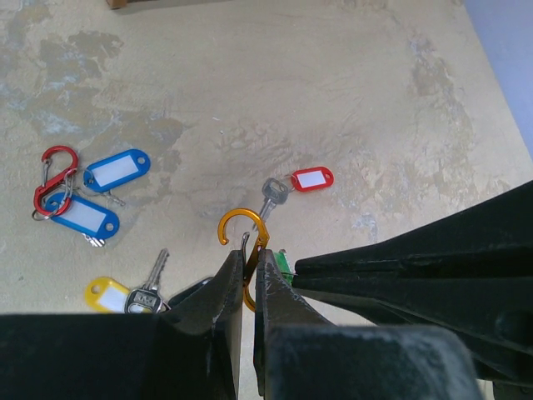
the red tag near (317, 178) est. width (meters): 0.022
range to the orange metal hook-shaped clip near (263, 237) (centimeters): 14.4
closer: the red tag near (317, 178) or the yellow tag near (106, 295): yellow tag
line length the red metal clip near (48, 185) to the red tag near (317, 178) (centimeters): 22.0
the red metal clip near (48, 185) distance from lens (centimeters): 22.0
